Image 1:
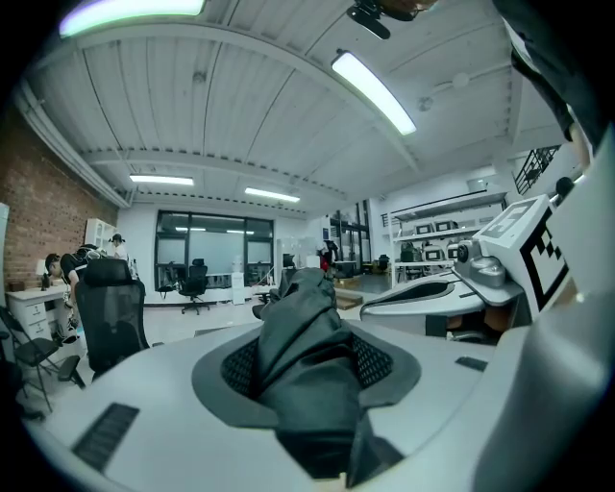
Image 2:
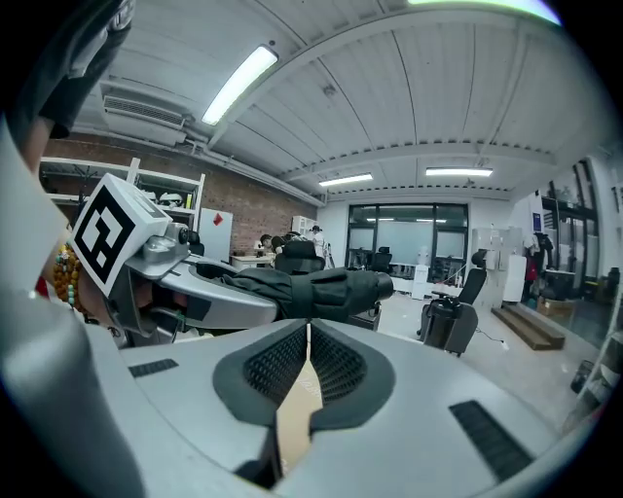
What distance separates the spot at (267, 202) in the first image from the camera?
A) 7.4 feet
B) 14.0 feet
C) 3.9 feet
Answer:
B
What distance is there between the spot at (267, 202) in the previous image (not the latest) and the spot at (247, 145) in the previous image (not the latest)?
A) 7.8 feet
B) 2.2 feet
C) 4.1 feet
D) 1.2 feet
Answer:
A
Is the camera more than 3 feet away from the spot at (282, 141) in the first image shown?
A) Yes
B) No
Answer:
A
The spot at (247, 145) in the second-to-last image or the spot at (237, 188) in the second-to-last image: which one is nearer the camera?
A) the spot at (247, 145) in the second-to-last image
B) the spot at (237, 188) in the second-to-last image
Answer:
A
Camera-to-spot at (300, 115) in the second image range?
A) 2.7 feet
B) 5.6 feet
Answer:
B
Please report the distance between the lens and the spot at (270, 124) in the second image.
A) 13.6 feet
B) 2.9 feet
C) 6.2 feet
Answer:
C
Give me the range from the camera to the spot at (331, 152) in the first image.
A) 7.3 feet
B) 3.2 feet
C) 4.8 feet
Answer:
A
